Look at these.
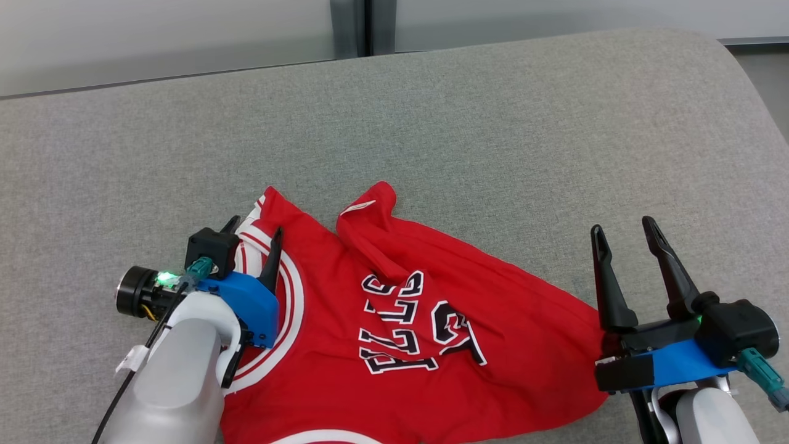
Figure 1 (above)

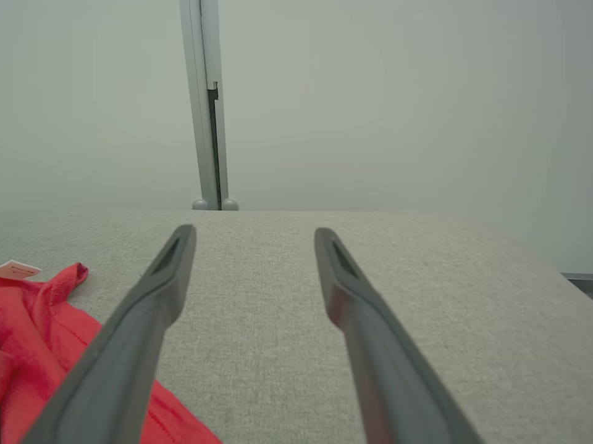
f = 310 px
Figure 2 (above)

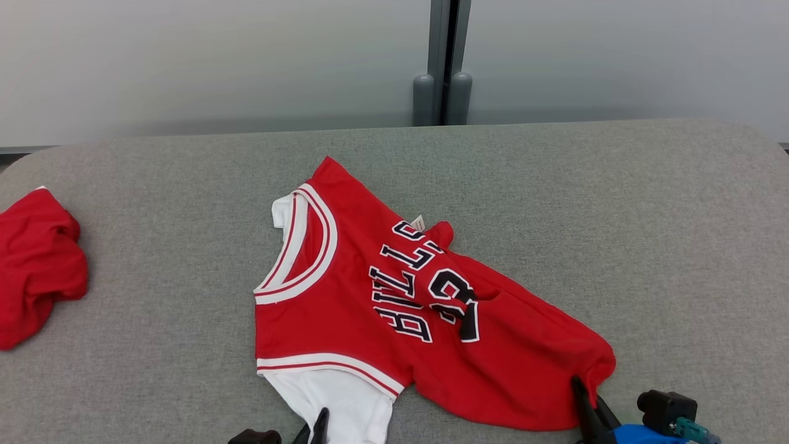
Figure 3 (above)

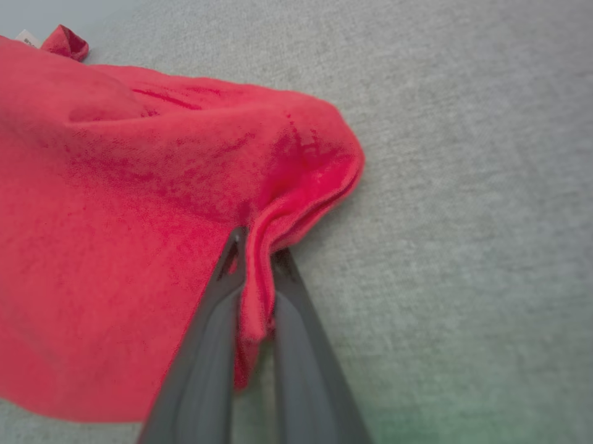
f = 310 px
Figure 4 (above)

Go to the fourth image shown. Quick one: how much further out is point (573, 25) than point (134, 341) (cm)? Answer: Looks like 2.7cm.
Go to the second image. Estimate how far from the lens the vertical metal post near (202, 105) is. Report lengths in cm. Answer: About 59.1cm from the camera.
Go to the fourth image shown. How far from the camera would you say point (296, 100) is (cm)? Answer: Approximately 9.0cm.
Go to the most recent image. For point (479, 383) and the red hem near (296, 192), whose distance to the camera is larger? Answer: That's the red hem near (296, 192).
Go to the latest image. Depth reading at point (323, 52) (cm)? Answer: 12.8cm or so.
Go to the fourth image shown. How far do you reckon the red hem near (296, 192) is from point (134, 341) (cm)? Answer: Straight line: 6.4cm.
